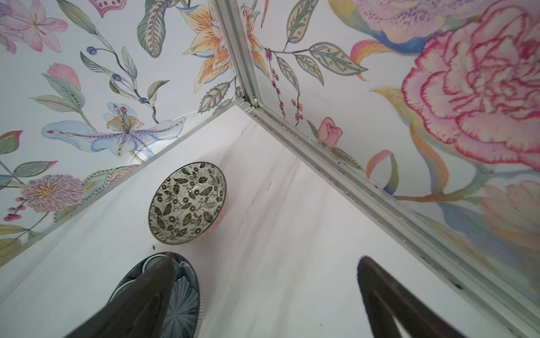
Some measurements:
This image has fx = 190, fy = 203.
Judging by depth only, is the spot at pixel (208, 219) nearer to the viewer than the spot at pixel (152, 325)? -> No.
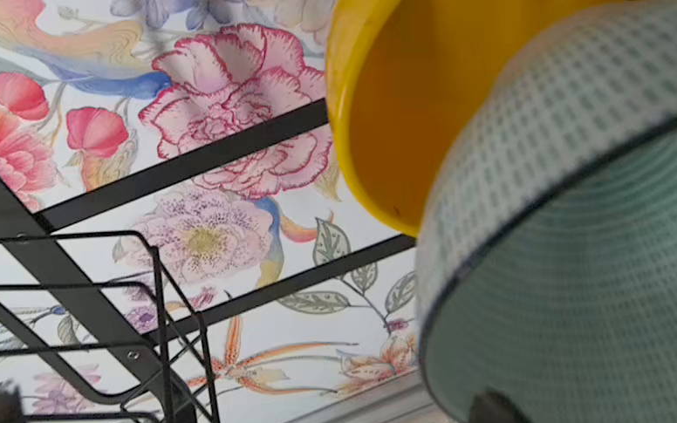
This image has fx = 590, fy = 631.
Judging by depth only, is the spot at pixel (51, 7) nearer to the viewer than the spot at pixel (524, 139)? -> No.
